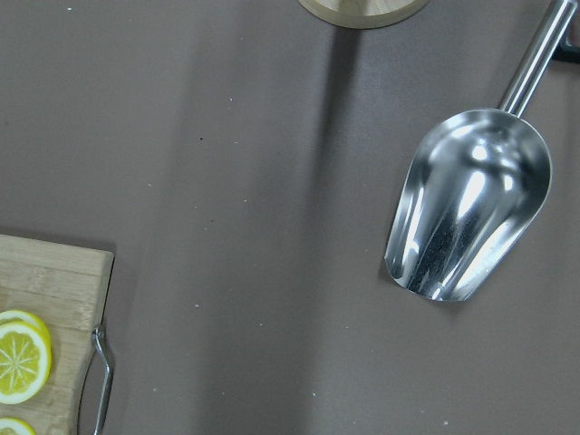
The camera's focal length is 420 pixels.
Pixel (269,135) closer than the metal scoop @ (471,208)? Reply YES or NO.
Answer:
NO
Let me know the depth of pixel (228,259). (in millimetres) Roughly is fine. Just the number.
Answer:
352
Can you measure the metal scoop @ (471,208) to pixel (440,90) (millimetres)? Roughly is fine. Just the number.
Answer:
110
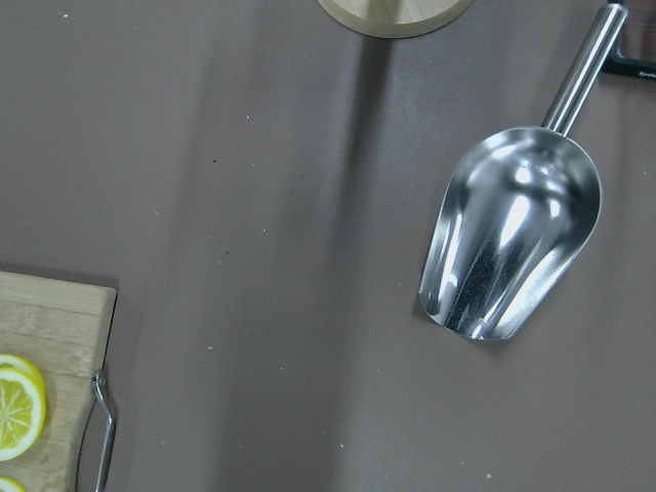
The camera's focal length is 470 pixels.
Let me know the depth of pixel (310,87). (in millimetres) Roughly is fine. Just the number.
Answer:
373
Can you measure the metal scoop @ (510,233) to pixel (479,136) (millimetres)? Roughly is fine. Just the number.
Answer:
84
